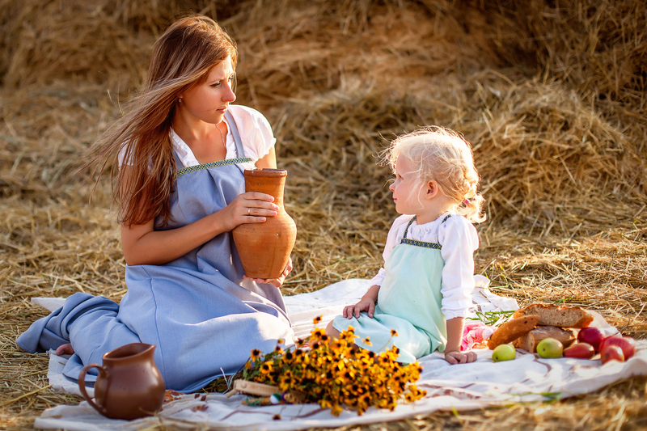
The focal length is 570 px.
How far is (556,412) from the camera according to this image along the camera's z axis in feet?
6.59

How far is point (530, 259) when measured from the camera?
13.4 ft

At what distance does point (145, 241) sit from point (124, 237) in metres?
0.12

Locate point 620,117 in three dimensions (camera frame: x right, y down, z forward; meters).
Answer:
(2.87, -0.95, 5.54)

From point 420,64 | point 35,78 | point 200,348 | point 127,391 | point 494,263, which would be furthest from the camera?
point 35,78

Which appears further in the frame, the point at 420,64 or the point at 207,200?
the point at 420,64

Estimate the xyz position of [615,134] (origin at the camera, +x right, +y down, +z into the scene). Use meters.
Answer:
(2.69, -0.74, 5.27)

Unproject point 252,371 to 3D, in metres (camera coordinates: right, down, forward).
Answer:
(-0.30, 0.67, 2.45)

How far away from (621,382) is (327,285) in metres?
2.38

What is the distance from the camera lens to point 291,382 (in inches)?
86.7

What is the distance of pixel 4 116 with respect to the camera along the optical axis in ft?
24.9

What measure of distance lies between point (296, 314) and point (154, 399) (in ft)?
4.59

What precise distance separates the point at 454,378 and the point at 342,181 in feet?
10.9

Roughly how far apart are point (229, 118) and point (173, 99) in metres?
0.42

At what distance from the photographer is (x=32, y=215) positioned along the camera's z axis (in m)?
5.68

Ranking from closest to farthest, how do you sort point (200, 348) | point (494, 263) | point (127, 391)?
1. point (127, 391)
2. point (200, 348)
3. point (494, 263)

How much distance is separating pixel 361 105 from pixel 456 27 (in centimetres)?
181

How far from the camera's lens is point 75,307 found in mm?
3182

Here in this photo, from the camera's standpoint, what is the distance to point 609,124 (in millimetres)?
5363

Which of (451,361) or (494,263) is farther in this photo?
(494,263)

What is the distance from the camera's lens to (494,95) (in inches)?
221

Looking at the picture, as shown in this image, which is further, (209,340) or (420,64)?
(420,64)

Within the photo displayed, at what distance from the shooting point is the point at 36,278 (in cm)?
437
